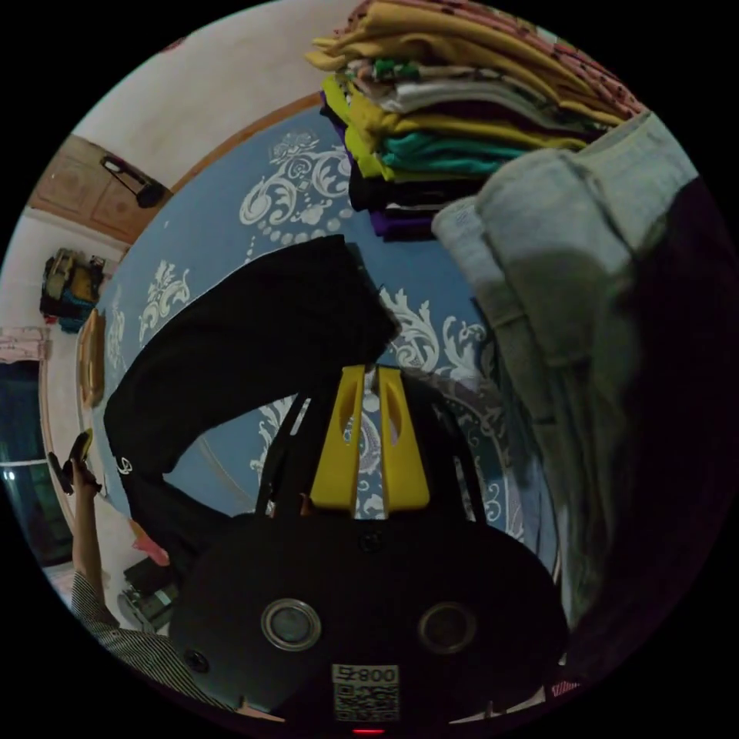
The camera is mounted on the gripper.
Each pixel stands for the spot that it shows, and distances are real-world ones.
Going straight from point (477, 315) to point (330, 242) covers 19.2 cm.
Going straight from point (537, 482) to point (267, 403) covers 32.4 cm.
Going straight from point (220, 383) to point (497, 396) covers 36.1 cm.
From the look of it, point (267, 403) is 26.8 cm from the camera.
